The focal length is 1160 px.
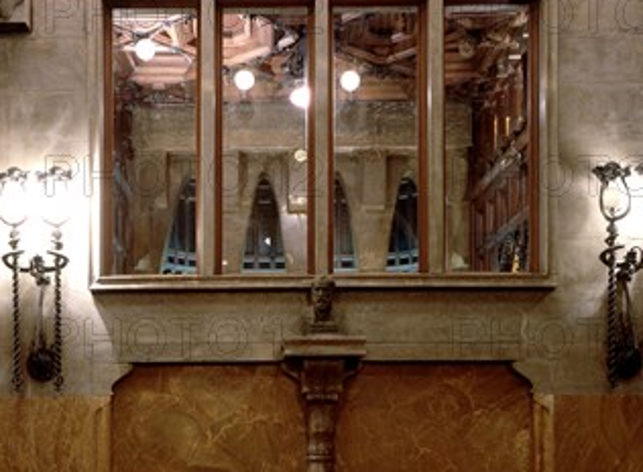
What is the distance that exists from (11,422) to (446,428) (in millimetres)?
3339

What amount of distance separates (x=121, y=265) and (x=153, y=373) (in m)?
0.89

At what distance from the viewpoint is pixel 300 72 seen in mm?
9328

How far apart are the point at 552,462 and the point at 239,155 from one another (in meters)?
3.37

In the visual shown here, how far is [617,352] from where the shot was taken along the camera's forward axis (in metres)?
8.89

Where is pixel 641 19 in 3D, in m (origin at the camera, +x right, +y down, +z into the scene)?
(2.47, -1.67, 9.26)

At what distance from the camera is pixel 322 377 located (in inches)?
344

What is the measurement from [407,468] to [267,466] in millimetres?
1073

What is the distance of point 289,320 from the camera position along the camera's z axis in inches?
351

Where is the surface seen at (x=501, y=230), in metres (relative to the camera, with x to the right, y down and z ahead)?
(1.40, -0.04, 9.24)

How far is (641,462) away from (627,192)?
2.04 m

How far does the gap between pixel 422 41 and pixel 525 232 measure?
1723 millimetres

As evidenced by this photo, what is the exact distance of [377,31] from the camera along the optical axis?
943 cm

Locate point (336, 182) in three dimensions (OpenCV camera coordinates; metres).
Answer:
(0.12, -0.43, 9.27)

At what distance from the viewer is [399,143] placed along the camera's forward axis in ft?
30.6

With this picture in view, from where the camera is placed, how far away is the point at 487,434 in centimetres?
900

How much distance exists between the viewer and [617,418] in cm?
890

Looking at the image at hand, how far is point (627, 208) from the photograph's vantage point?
900 centimetres
